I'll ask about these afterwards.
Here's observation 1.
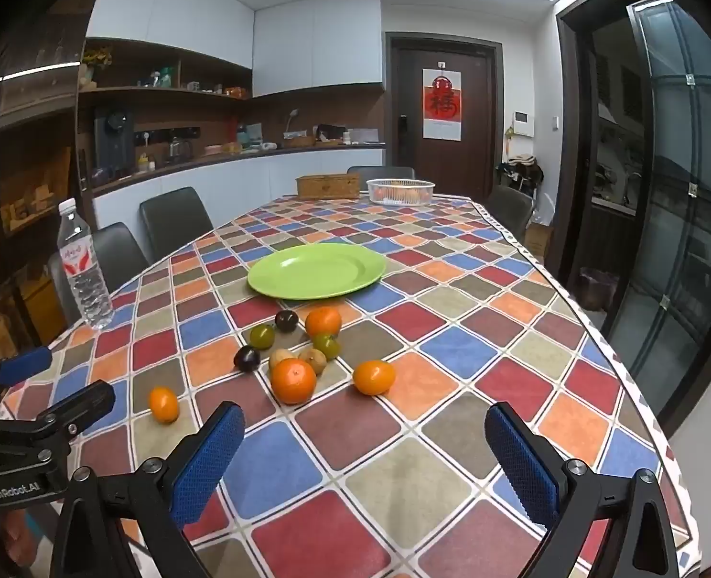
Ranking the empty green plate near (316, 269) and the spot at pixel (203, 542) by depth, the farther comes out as the empty green plate near (316, 269).
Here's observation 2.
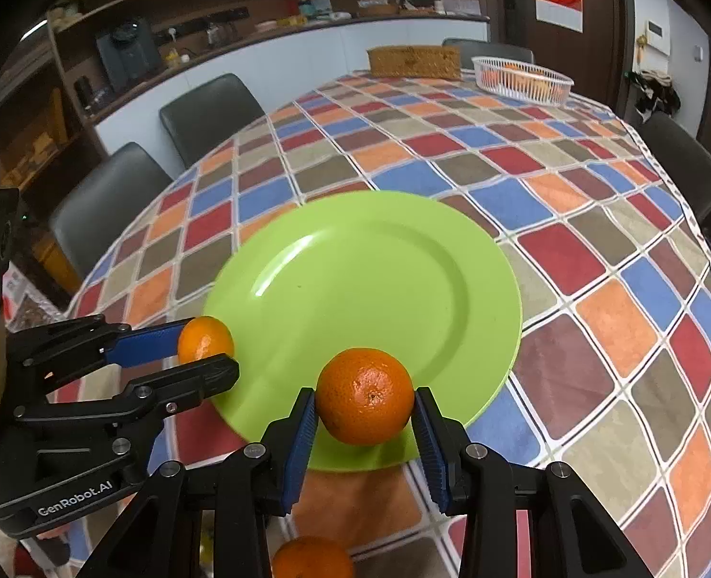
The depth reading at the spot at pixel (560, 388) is 139 millimetres.
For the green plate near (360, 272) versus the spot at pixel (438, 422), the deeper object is the green plate near (360, 272).
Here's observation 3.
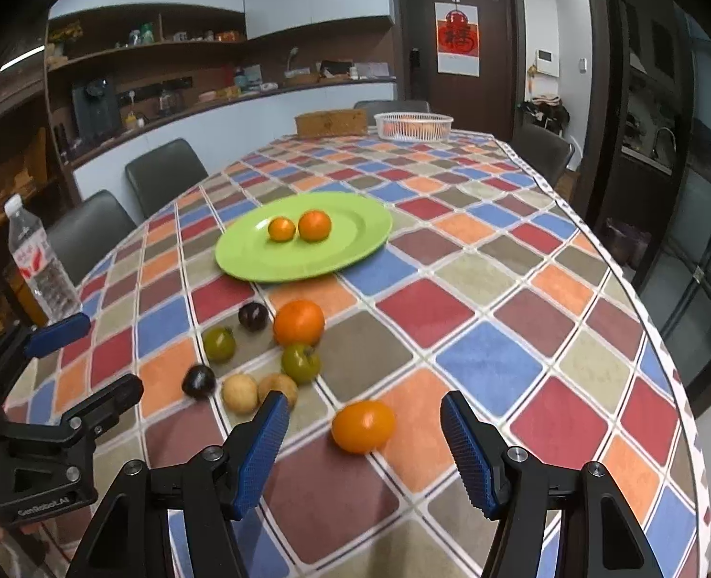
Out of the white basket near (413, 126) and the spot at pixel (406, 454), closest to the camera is the spot at pixel (406, 454).
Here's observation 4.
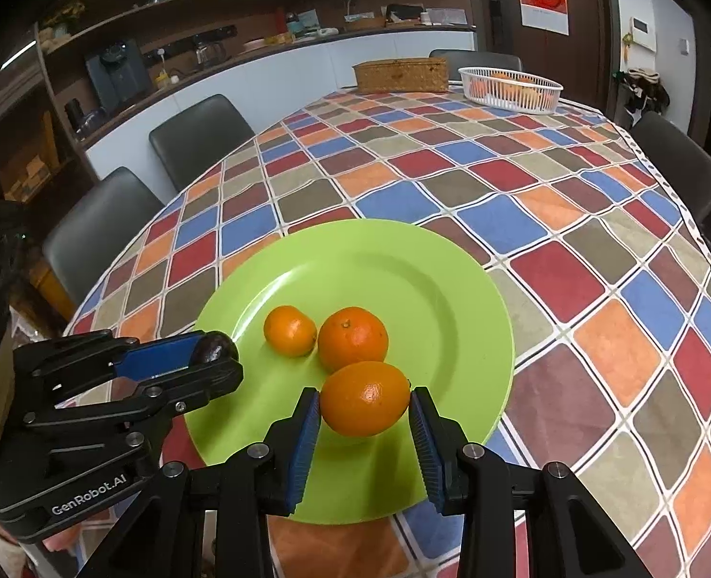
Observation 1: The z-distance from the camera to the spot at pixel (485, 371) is 266 millimetres.
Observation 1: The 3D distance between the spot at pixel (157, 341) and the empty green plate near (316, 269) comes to 275 millimetres.
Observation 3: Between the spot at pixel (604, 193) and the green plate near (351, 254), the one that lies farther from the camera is the spot at pixel (604, 193).
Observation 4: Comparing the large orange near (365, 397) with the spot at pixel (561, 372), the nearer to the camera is the large orange near (365, 397).
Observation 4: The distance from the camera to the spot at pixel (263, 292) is 221 millimetres.
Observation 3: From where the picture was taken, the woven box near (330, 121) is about 923 millimetres away.
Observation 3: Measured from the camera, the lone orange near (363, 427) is 148 millimetres away.
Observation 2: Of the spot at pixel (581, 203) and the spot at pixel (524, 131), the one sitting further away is the spot at pixel (524, 131).
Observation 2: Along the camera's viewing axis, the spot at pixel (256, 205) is 313 millimetres out.
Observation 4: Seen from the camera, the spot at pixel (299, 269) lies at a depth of 230 millimetres.
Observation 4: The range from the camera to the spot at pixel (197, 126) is 823 millimetres.
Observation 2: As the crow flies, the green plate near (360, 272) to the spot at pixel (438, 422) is 140 millimetres.
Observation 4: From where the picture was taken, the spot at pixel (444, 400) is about 141 millimetres away.
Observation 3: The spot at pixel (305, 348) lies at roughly 198 millimetres from the camera.
